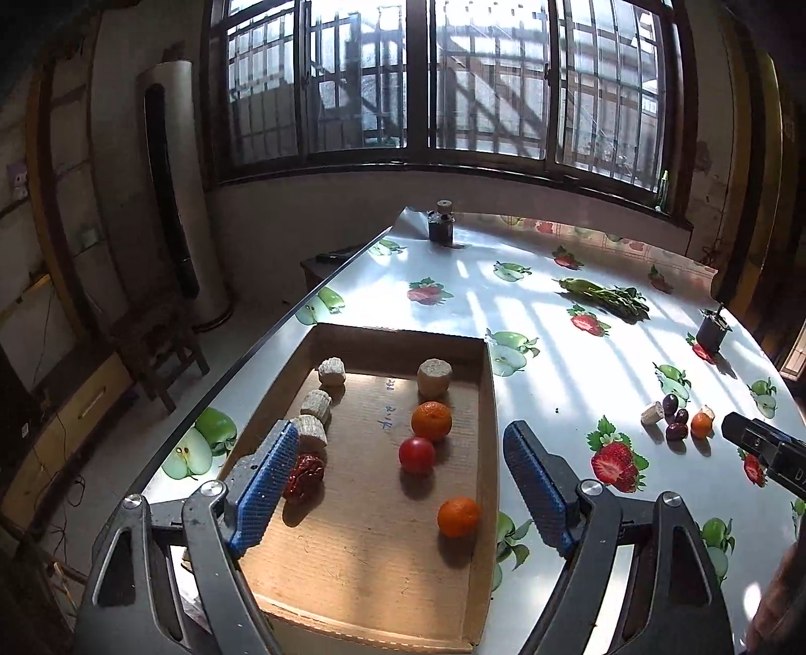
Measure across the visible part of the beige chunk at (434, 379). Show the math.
Physical size ≈ 3.3 cm
Edges: (417, 375), (449, 383)
Apparent size = √((449 - 417)² + (383 - 375)²) = 33 px
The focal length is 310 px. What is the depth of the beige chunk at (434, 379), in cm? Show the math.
Depth = focal length · physical size / apparent size = 310 · 3.3 / 33 = 31.0 cm
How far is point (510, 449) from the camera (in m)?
0.103
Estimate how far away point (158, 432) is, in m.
1.069
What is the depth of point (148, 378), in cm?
106.3
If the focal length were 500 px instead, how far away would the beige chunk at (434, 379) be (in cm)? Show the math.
Depth = focal length · physical size / apparent size = 500 · 3.3 / 33 = 50.0 cm
